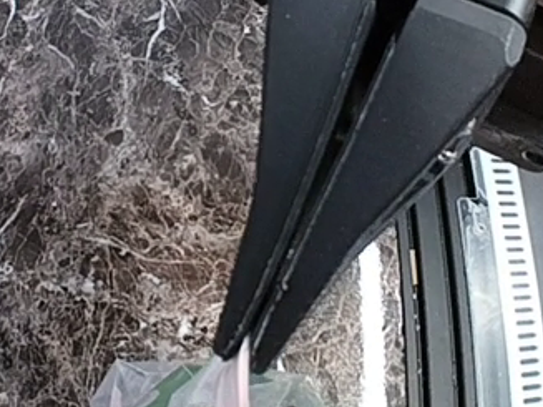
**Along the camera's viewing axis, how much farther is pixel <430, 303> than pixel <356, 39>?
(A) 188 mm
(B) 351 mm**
(B) 351 mm

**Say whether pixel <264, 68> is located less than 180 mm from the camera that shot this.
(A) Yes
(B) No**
(A) Yes

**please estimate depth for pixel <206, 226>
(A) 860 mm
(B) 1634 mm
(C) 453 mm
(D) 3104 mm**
(C) 453 mm

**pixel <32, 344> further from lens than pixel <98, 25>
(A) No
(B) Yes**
(A) No

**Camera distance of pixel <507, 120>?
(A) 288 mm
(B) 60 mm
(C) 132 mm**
(C) 132 mm

